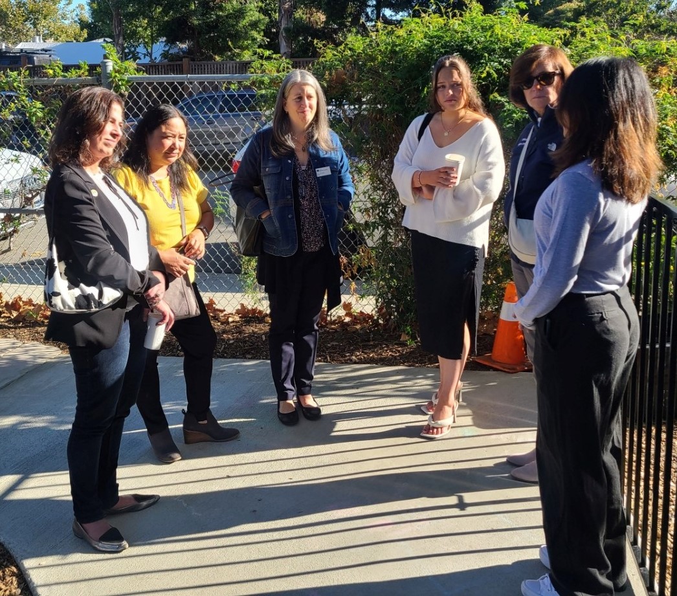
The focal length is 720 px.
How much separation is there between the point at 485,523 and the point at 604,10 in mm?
28064

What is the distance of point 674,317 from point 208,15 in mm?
29984

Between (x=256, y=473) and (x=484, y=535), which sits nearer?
(x=484, y=535)

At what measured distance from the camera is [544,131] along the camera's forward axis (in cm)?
325

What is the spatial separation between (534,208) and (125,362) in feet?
6.31

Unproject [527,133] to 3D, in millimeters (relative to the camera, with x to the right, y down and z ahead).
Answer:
(920, -802, 3512)

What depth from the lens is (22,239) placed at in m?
10.2

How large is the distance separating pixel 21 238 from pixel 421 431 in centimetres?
806

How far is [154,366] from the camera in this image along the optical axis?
3.75 meters

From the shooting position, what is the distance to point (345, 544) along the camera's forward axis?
10.1 ft

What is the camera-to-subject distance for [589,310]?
7.63 ft

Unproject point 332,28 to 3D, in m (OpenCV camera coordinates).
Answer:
(-0.21, -10.40, 27.75)

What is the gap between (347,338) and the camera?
5707 millimetres

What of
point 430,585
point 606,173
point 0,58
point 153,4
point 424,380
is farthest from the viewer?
point 153,4

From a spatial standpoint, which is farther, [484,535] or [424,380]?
[424,380]

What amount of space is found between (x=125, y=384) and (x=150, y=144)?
1.21m

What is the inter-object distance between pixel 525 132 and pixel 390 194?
1.84 m

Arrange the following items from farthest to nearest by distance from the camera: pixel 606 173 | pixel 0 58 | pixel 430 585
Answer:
pixel 0 58
pixel 430 585
pixel 606 173

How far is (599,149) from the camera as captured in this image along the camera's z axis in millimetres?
2244

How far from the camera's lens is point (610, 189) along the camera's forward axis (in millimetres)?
2246

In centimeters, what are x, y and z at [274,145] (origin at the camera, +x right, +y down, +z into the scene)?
(-36, -85, 404)

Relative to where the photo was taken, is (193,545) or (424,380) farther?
(424,380)

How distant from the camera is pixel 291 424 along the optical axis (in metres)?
4.23
